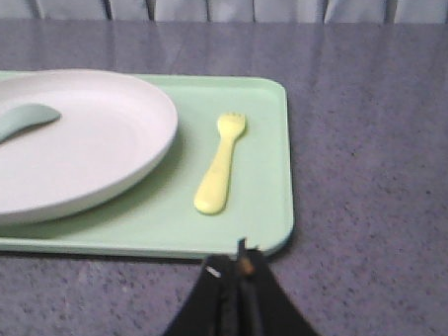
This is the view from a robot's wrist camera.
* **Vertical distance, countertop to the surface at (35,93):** 1.8 centimeters
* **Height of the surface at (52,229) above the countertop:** 0.0 centimeters
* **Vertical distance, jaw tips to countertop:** 13.2 centimeters
